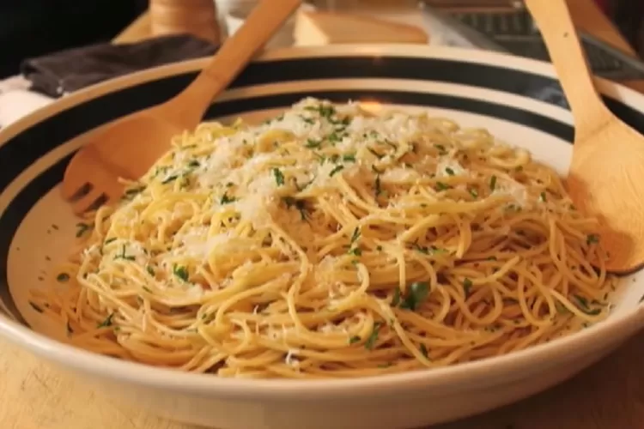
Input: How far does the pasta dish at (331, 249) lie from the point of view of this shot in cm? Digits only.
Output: 59.2
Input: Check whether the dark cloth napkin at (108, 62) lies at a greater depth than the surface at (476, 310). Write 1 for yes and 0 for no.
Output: 1
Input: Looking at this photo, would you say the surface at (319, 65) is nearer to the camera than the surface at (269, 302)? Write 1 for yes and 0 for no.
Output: 0
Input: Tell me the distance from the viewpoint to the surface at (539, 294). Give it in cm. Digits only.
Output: 59.4
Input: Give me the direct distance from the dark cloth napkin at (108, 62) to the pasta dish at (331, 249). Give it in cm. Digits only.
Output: 35.2
